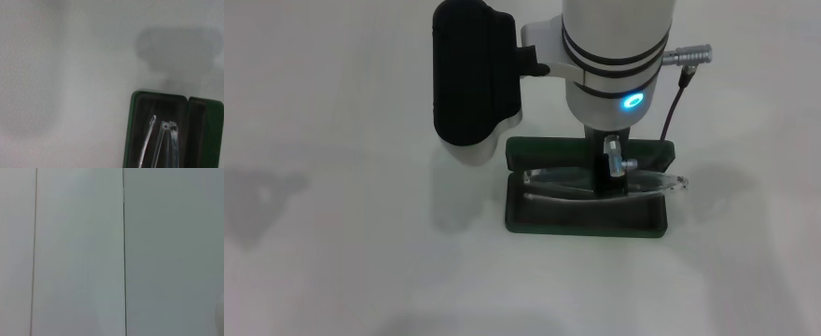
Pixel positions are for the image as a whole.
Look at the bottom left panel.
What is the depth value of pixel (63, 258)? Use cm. About 84.9 cm.
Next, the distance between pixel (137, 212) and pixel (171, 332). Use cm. About 33.8 cm.
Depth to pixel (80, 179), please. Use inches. About 37.8 in.
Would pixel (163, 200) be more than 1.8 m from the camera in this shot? No.
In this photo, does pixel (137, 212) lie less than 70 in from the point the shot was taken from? Yes.
